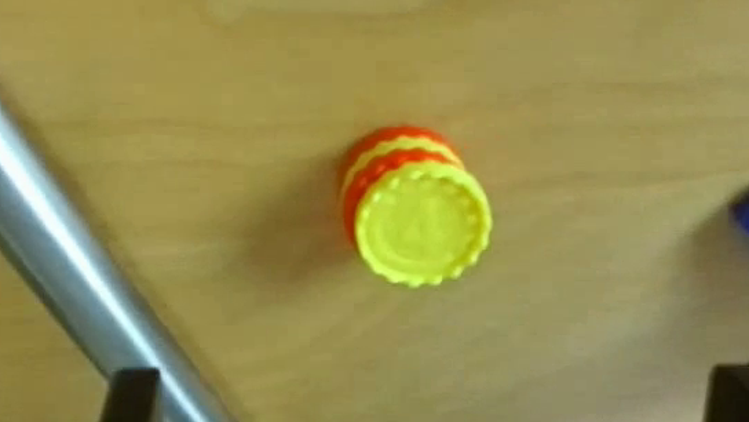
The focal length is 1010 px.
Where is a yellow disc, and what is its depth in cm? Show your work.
Position in the image: (424, 219)
Edge pixels: (357, 246), (487, 203)
Apparent span = sqrt((487 - 357)**2 + (246 - 203)**2) = 137 px
Physical span ~ 3.0 cm
Distance from the camera = focal length * physical span / apparent span = 1010 * 3.0 / 137 = 22.1 cm
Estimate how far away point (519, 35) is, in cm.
23.6
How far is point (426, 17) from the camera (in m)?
0.23
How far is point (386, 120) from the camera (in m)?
0.25
